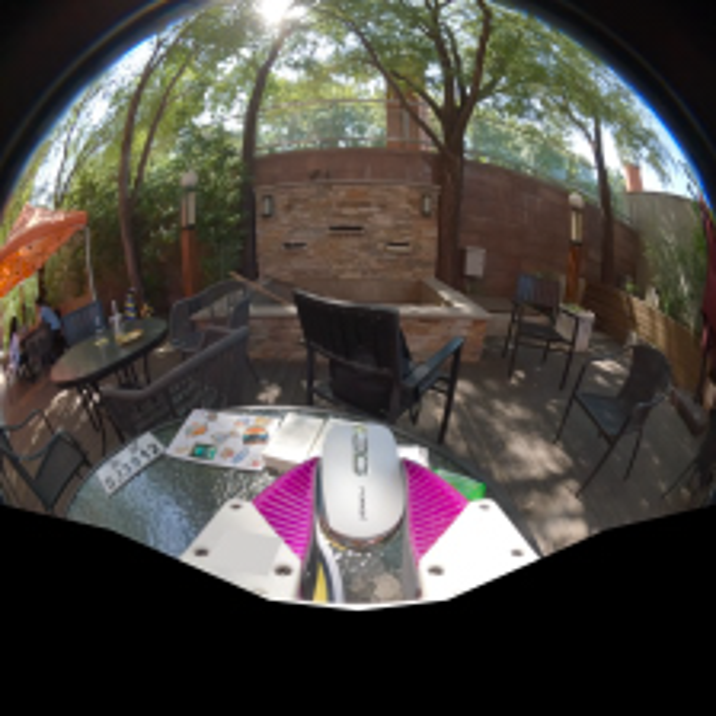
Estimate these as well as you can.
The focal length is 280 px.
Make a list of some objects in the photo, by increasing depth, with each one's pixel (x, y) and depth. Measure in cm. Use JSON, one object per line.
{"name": "oval patio table", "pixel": [167, 503], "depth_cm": 31.3}
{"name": "green packet", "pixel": [474, 490], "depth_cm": 35.8}
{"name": "illustrated paper menu", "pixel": [228, 439], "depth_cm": 47.1}
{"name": "black patio chair", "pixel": [209, 378], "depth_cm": 78.2}
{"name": "black patio chair", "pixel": [375, 372], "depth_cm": 93.9}
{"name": "black patio chair", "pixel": [186, 337], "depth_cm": 191.6}
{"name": "lamp post", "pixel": [190, 250], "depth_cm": 279.5}
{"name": "lamp post", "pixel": [573, 270], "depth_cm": 281.1}
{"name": "black patio chair", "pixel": [548, 321], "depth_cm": 298.9}

